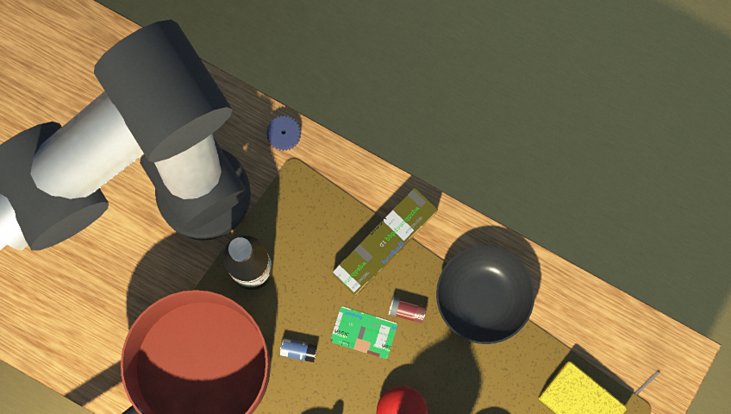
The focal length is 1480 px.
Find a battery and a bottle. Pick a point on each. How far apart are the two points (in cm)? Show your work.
Battery: pixel (298, 350), depth ~ 210.0 cm
Bottle: pixel (248, 262), depth ~ 195.5 cm
Offset in the image plane ~ 14.3 cm
Depth offset = 210.0 - 195.5 = 14.5 cm
Straight-line distance = sqrt(offset in the image plane**2 + depth offset**2) = sqrt(14.3**2 + 14.5**2) = 20.4 cm
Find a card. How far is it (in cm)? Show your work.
Position in the image: (364, 332)
Edges: (335, 324), (392, 341)
Apparent size = sqrt((392 - 335)**2 + (341 - 324)**2) = 59 px
Actual size ~ 8.6 cm
Depth = focal length * actual size / apparent size = 1480 * 8.6 / 59 = 215.7 cm
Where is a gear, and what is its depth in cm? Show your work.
Position in the image: (280, 128)
Edges: (266, 133), (300, 133)
Apparent size = 300 - 266 = 34 px
Actual size ~ 4.9 cm
Depth = focal length * actual size / apparent size = 1480 * 4.9 / 34 = 213.3 cm
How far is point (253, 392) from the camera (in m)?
2.112
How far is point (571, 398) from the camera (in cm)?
208.2
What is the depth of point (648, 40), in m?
2.966
